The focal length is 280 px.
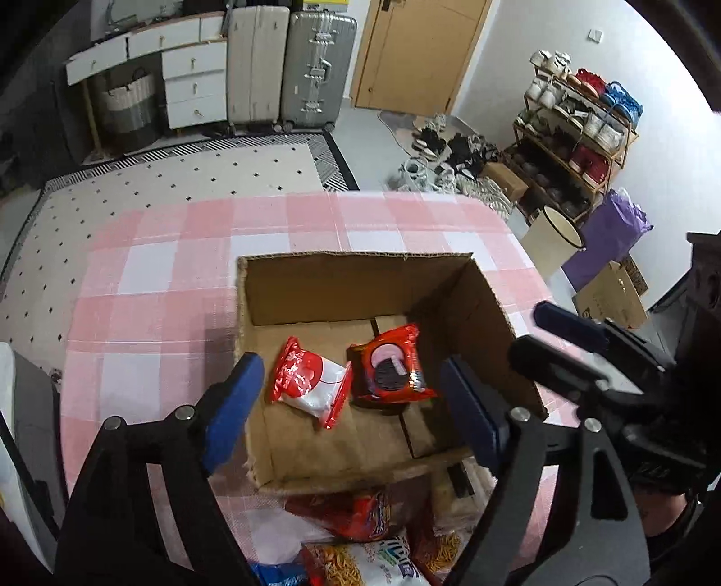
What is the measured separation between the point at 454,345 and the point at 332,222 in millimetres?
241

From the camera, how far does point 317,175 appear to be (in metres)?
1.318

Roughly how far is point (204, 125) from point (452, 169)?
5.121ft

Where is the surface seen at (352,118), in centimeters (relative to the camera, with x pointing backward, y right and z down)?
(-183.5, -1.5, -122.8)

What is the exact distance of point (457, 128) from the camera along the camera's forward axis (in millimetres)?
2061

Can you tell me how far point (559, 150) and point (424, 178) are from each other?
93.3cm

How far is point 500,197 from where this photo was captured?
4.306 ft

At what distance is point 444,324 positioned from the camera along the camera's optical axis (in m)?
0.308

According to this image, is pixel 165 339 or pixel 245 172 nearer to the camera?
pixel 165 339

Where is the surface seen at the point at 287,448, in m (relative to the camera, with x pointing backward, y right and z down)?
(-0.210, -0.059, 0.147)

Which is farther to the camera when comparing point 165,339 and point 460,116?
point 460,116

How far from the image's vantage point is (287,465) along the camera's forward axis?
20.1 centimetres

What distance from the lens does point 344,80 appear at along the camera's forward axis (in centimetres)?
135.7

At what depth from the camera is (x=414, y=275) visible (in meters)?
0.256

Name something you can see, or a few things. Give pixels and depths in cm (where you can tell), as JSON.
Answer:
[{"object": "pink checked table", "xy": [149, 280], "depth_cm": 27.4}, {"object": "red Oreo pack", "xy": [392, 369]}, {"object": "open cardboard box", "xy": [360, 280], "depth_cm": 24.6}]

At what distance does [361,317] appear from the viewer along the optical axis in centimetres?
29.8

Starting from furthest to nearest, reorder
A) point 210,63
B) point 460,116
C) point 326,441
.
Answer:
point 460,116 → point 210,63 → point 326,441

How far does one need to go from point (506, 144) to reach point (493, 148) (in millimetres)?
228
